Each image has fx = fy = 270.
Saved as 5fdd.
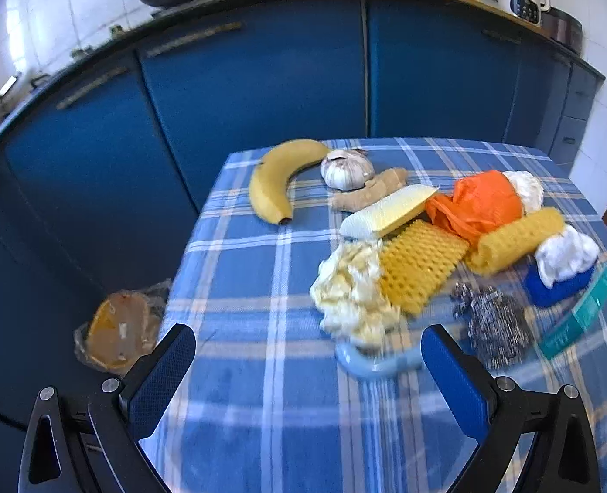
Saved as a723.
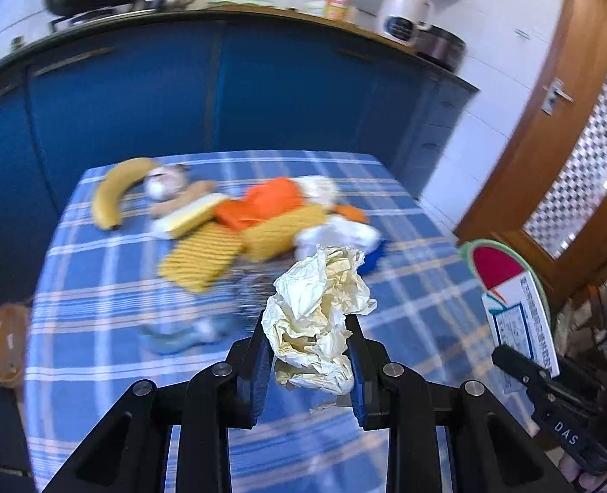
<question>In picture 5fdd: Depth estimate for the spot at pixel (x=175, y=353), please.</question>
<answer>I'd say 8.7 cm.</answer>
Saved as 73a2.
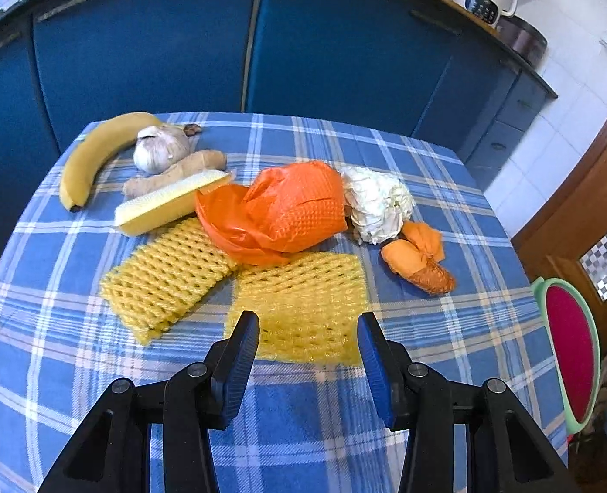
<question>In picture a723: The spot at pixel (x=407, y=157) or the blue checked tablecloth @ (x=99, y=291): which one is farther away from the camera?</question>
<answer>The spot at pixel (x=407, y=157) is further.</answer>
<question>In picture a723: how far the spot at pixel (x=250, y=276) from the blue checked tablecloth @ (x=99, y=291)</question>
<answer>About 15.9 cm.</answer>
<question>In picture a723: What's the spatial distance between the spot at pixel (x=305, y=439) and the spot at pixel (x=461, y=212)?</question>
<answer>Somewhere around 150.0 cm.</answer>
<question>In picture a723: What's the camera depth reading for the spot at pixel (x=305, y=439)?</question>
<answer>About 16.3 cm.</answer>
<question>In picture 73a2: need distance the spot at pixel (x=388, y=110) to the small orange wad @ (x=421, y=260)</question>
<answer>It comes to 52.9 cm.</answer>
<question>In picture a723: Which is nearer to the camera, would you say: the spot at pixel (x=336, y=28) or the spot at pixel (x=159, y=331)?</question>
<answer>The spot at pixel (x=159, y=331) is closer.</answer>
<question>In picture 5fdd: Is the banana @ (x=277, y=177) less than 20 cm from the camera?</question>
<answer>No.</answer>
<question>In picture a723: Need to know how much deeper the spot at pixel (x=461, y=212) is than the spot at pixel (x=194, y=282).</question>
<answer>110.0 cm.</answer>
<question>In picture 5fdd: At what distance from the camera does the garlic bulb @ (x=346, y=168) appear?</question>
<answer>It's 25.8 cm away.</answer>
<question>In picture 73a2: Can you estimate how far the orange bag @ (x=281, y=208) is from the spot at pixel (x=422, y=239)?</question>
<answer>It's about 11.7 cm.</answer>
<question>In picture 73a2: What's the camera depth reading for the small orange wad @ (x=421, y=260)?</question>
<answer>About 17.6 cm from the camera.</answer>
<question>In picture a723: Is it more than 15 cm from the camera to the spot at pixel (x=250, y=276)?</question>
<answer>Yes.</answer>
